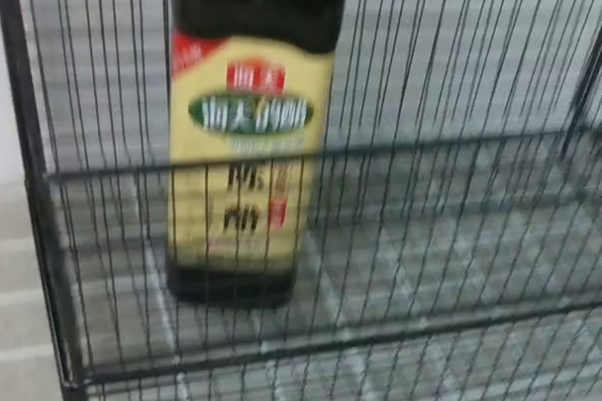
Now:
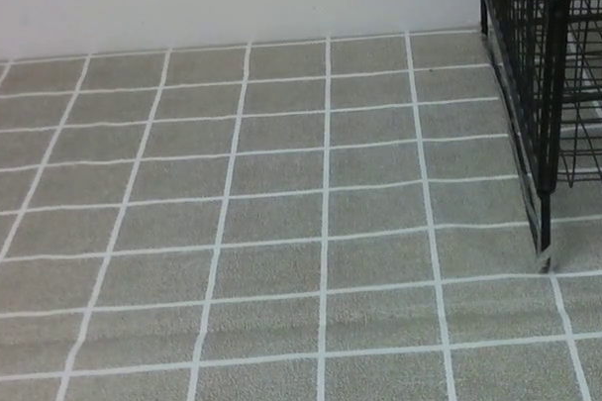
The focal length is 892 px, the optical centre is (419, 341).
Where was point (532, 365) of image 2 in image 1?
out of view
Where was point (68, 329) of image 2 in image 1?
out of view
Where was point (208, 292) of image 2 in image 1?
out of view
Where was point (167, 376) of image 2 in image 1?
out of view
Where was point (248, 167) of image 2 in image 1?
out of view
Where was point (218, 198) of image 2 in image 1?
out of view
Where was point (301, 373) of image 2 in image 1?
out of view
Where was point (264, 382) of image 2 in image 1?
out of view
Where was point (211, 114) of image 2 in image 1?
out of view
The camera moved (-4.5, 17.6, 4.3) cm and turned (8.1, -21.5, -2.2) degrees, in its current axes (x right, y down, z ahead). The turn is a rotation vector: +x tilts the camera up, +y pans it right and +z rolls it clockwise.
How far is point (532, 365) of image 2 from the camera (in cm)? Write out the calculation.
In image 1: out of view, so can't triangulate
Depth ≈ 33.4 cm
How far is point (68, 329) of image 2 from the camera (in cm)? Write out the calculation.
In image 1: out of view, so can't triangulate
Depth ≈ 35.8 cm
